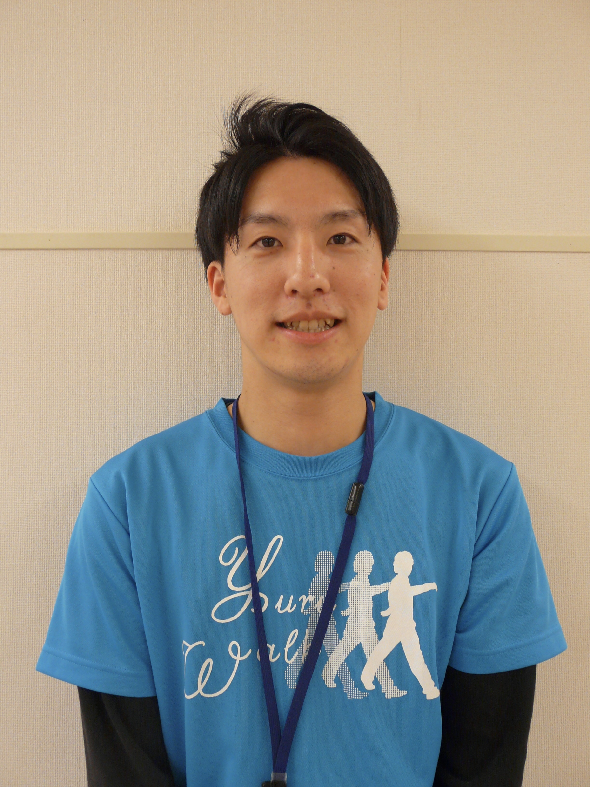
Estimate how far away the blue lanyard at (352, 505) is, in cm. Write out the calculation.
Endpoints: (364, 396), (262, 786)
Physical size ≈ 41.2 cm
Apparent size = √((364 − 262)² + (786 − 396)²) = 403 px
Focal length ≈ 730 px
Depth = focal length × physical size ÷ apparent size = 730 × 41.2 ÷ 403 = 74.6 cm
